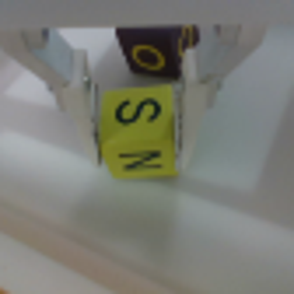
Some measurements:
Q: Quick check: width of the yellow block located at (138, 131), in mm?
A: Probably around 31 millimetres.
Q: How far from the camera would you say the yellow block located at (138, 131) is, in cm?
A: It's 15.8 centimetres away.
